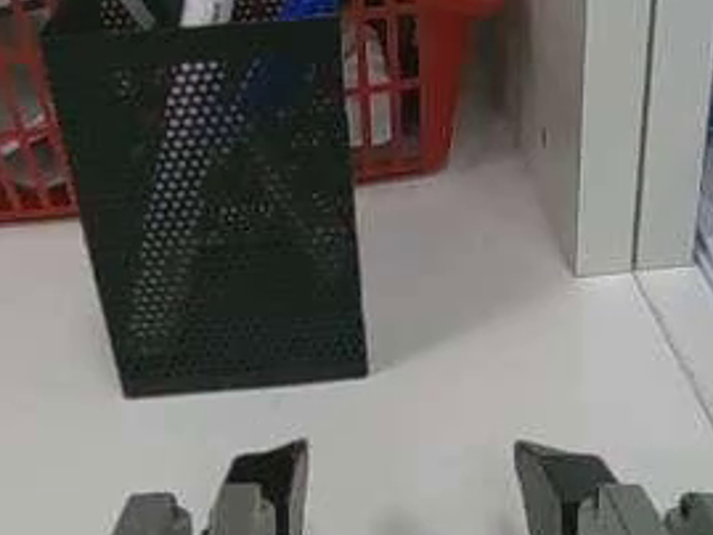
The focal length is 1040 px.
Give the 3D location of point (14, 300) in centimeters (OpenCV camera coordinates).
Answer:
(-11.4, 1.1, 34.8)

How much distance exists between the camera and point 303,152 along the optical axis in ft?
0.852

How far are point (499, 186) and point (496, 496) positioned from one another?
0.157m

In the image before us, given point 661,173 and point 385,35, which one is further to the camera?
point 385,35

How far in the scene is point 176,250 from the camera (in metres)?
0.273

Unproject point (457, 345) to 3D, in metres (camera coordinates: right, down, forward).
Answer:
(0.030, 0.023, 0.309)

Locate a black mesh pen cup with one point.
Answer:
(205, 165)

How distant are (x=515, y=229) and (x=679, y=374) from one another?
90 mm

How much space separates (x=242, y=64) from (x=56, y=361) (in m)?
0.123

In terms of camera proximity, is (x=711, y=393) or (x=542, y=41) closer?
(x=711, y=393)

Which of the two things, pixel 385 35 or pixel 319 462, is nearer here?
pixel 319 462

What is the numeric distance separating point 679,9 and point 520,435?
126 mm

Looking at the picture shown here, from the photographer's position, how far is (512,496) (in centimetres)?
25.8

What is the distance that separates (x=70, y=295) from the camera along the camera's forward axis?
34.8cm

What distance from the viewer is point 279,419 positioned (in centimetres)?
28.8

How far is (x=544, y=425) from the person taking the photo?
0.914ft

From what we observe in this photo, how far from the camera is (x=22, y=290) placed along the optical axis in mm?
352

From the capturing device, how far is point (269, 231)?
27.2 cm
